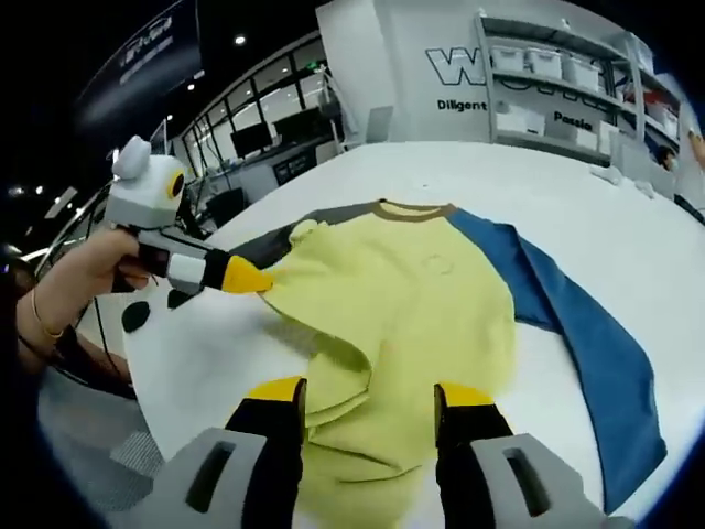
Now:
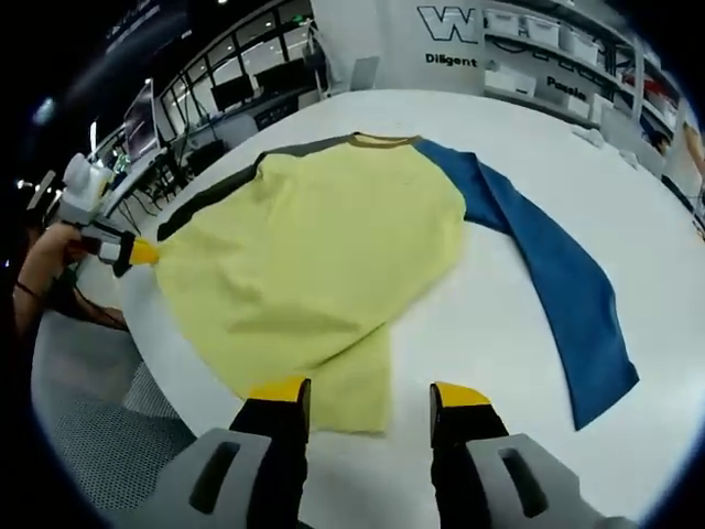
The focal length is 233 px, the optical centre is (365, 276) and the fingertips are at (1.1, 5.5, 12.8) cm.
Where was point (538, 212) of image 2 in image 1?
[583, 295]
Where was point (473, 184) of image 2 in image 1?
[516, 268]
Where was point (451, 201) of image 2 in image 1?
[496, 293]
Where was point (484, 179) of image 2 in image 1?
[527, 260]
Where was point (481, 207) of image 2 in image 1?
[528, 299]
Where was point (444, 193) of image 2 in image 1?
[488, 282]
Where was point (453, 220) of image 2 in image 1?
[502, 323]
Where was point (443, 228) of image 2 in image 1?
[492, 336]
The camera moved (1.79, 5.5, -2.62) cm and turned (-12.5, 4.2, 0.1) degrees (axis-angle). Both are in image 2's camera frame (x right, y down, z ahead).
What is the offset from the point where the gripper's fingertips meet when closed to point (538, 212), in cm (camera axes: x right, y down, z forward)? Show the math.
In image 1: (583, 295)
Lens distortion: too large to triangulate
Estimated depth ≈ 20.2 cm
Right of the camera ≈ 19.4 cm
Down from the camera ≈ -7.3 cm
Offset = (right, down, depth) - fingertips = (19.4, -7.3, 20.2) - (1.1, 5.5, 12.8) = (18.3, -12.8, 7.4) cm
Would the fingertips close on that exact spot? no
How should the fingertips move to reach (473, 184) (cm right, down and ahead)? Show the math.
In image 1: (516, 268)
Lens distortion: too large to triangulate
Estimated depth ≈ 24.6 cm
Right of the camera ≈ 13.1 cm
Down from the camera ≈ -11.2 cm
Offset = (right, down, depth) - fingertips = (13.1, -11.2, 24.6) - (1.1, 5.5, 12.8) = (12.0, -16.7, 11.8) cm
Would the fingertips close on that exact spot? no
